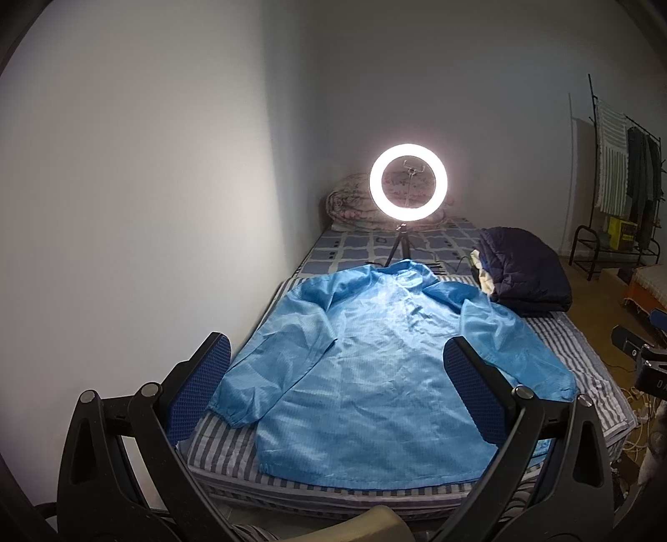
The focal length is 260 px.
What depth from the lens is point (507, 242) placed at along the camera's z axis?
0.769 m

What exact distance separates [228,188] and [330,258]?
68.7 cm

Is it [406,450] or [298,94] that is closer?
[406,450]

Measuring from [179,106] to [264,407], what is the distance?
0.594 m

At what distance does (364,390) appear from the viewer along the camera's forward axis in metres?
0.475

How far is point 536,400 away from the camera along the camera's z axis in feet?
0.198

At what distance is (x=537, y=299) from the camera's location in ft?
1.900

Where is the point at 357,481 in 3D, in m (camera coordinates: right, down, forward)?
(0.036, 0.330, 0.293)

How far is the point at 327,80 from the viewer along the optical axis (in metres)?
1.492

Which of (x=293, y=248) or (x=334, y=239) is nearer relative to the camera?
(x=293, y=248)

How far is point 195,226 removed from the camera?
0.463 m

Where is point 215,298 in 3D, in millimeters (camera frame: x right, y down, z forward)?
(-268, 72, 535)

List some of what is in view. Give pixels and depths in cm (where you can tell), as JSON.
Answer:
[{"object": "lit ring light", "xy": [408, 186]}, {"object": "striped bed", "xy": [583, 358]}, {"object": "folded dark quilted garment", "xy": [525, 270], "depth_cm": 64.7}, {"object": "large light-blue long-sleeved jacket", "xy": [367, 367], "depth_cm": 53.6}]

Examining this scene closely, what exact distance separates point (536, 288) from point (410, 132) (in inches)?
57.56

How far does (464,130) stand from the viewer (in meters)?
1.561

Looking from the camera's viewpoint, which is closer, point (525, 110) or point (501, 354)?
point (501, 354)

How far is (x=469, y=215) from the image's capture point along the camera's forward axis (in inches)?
71.68

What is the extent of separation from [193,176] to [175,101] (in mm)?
161
